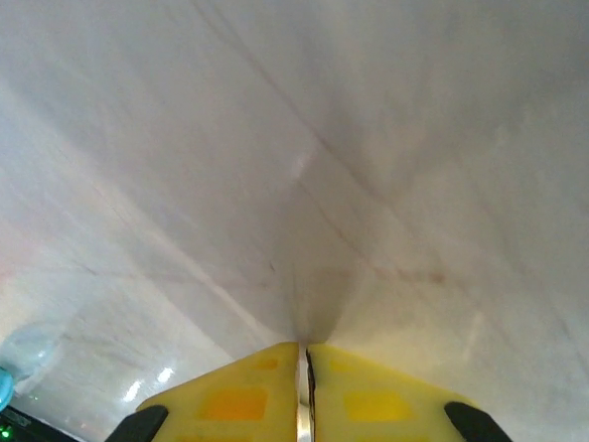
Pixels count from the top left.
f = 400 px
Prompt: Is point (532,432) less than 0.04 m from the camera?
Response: no

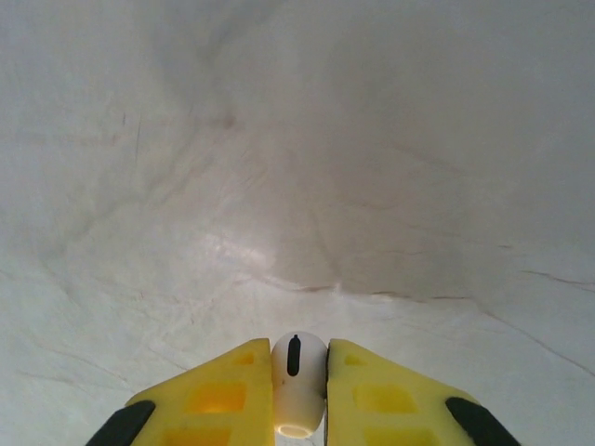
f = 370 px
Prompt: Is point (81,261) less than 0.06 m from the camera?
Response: no

